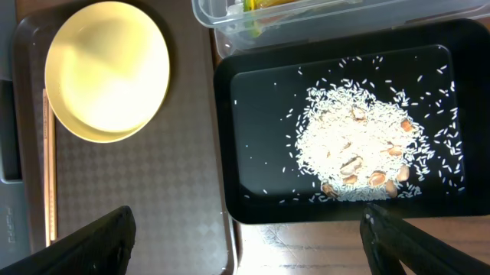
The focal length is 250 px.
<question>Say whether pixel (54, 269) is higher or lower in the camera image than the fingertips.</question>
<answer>lower</answer>
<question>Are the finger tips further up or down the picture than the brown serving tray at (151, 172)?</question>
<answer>down</answer>
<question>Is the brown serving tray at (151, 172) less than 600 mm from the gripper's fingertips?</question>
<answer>yes</answer>
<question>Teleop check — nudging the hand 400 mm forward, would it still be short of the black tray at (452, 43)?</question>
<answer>no</answer>
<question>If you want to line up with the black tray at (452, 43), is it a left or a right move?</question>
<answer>right</answer>
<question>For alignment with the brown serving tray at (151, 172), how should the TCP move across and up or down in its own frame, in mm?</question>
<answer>left: 123 mm; down: 110 mm</answer>
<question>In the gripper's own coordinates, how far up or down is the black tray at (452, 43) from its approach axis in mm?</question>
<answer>up: 53 mm</answer>
